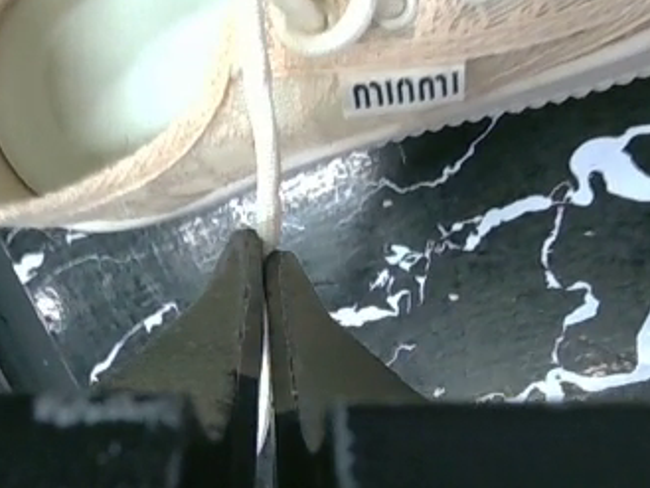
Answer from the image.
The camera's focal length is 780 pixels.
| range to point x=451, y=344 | 0.22 m |
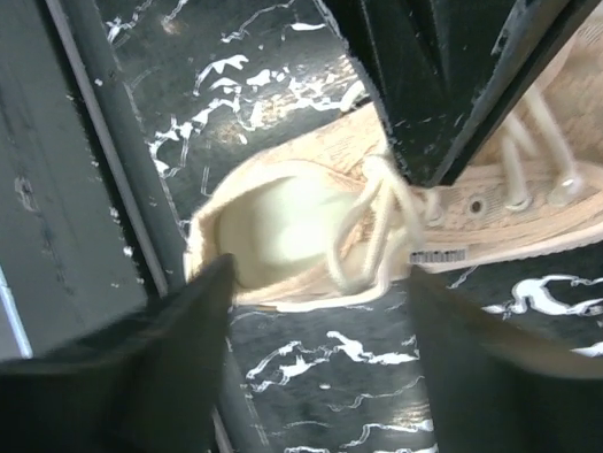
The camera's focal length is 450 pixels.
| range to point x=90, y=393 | 0.06 m |
